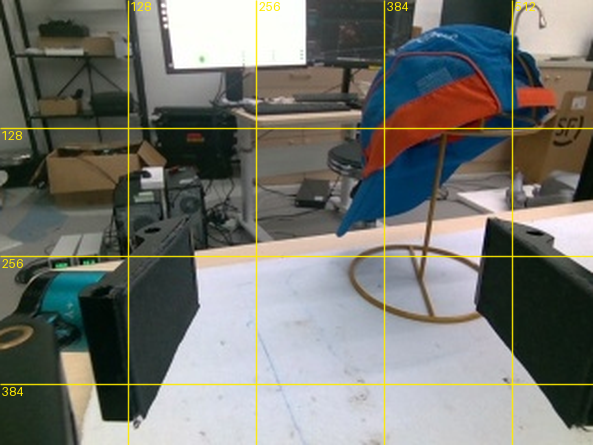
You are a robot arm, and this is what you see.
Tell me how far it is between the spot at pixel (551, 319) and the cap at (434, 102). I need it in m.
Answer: Around 0.3 m
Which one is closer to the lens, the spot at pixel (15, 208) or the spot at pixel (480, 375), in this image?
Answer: The spot at pixel (480, 375)
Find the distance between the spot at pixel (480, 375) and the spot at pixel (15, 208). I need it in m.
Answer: Around 2.8 m
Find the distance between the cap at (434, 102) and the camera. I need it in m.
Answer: Around 0.3 m
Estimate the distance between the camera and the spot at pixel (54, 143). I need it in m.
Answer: Around 3.0 m
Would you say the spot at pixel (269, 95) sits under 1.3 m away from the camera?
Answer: No
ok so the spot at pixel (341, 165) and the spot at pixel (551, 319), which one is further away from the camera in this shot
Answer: The spot at pixel (341, 165)
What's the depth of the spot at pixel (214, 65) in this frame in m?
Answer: Around 1.7 m
